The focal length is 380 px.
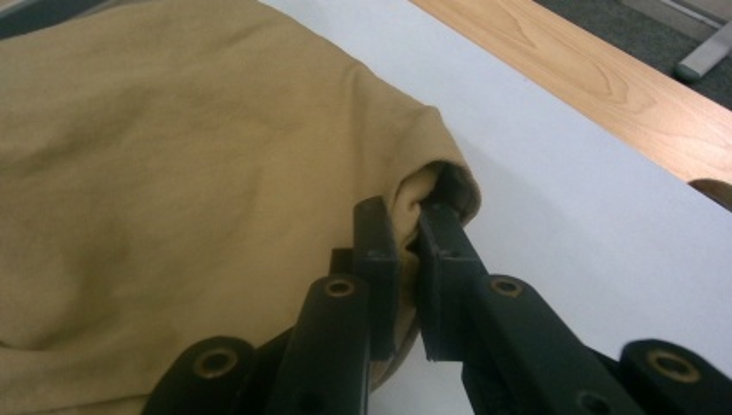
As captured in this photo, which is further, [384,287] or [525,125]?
[525,125]

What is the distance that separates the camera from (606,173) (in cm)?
23.9

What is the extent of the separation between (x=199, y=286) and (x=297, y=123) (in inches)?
3.53

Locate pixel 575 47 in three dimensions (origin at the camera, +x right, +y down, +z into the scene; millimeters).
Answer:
(175, -133, 310)

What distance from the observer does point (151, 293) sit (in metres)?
0.15

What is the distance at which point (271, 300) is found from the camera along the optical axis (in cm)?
16.0

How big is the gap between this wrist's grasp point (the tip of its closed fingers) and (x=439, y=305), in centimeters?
4.0

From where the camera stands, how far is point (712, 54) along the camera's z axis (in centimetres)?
107.4

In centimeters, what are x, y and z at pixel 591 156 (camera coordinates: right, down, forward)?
(14.9, -3.3, 24.5)

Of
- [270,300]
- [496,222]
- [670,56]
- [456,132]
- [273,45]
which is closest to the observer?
[270,300]

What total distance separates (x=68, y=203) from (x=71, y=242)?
21mm

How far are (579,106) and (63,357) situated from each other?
0.33 meters

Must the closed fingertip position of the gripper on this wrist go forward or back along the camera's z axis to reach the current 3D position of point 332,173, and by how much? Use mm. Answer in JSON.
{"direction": "forward", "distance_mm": 69}

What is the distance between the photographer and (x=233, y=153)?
0.599 ft

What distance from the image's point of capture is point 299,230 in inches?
6.80

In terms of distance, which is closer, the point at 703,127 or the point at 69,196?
the point at 69,196

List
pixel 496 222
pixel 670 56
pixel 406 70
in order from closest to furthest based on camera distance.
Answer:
pixel 496 222, pixel 406 70, pixel 670 56

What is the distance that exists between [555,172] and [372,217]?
0.19m

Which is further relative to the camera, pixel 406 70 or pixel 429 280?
pixel 406 70

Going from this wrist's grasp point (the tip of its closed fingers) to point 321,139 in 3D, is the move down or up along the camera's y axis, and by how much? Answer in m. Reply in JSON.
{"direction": "up", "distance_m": 0.040}

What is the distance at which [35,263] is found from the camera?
148mm

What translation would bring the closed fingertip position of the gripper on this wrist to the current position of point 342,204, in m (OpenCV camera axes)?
(-0.019, -0.008, 0.064)

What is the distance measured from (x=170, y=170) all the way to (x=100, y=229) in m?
0.04

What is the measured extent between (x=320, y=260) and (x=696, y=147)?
279mm

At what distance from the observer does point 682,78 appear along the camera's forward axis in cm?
106.8

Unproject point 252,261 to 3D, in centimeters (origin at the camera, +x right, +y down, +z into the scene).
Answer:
(-5.0, 2.4, 16.7)

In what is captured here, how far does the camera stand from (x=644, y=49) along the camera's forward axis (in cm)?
112.8
